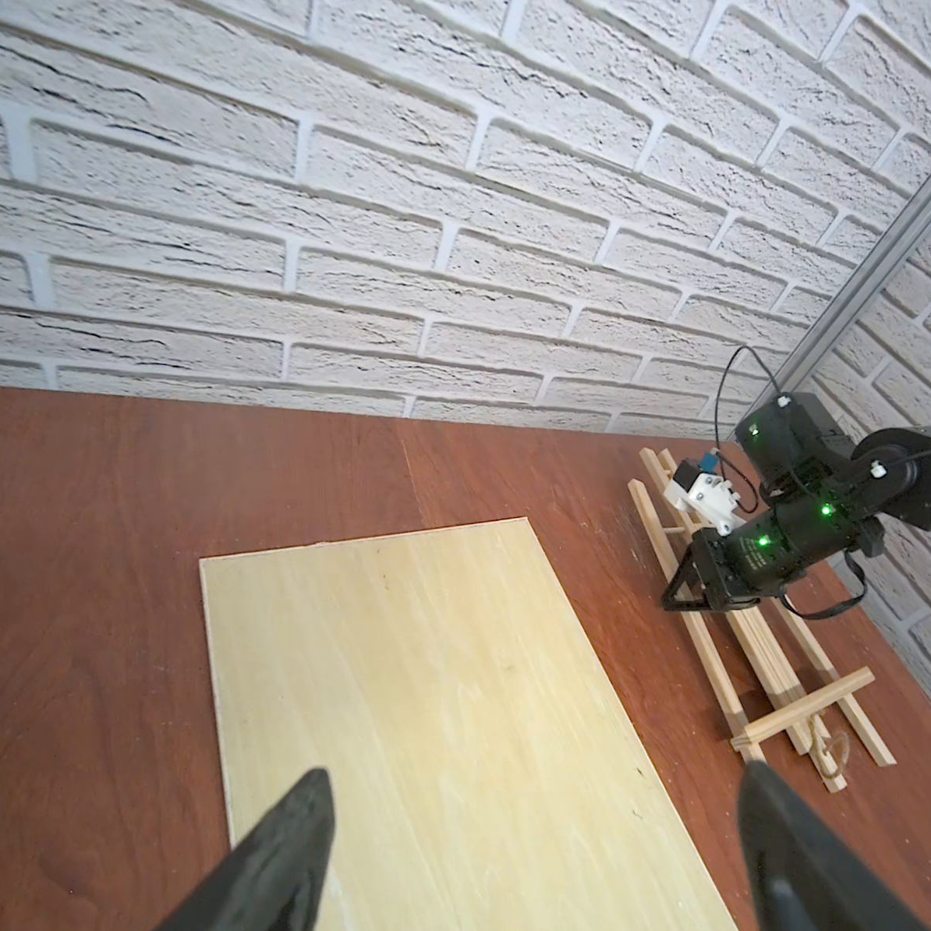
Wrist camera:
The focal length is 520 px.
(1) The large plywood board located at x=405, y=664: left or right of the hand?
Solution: Left.
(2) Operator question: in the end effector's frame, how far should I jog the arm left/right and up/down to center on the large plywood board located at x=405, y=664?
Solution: Left: 4.2 inches and down: 8.6 inches.
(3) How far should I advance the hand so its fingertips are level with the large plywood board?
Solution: 9.7 inches.
